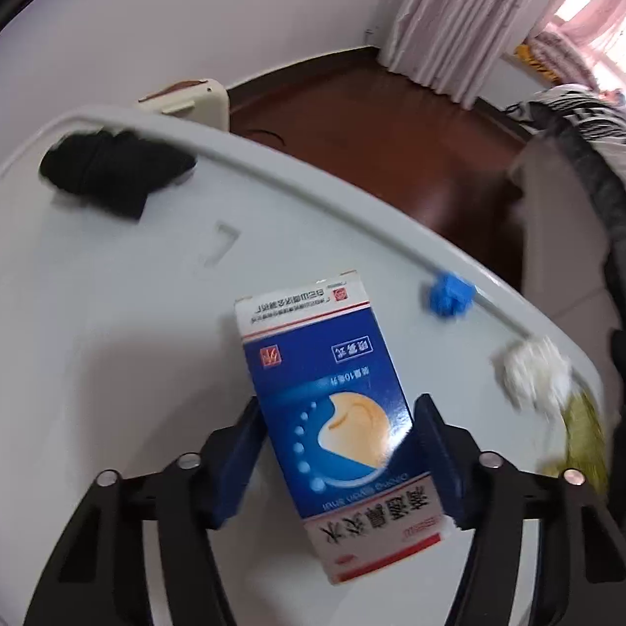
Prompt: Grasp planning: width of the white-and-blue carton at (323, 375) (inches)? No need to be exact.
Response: 2 in

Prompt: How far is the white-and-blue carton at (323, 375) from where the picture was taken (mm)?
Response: 96 mm

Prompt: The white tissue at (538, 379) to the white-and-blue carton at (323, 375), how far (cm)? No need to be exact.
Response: 13 cm

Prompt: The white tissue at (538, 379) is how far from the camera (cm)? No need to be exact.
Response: 15 cm

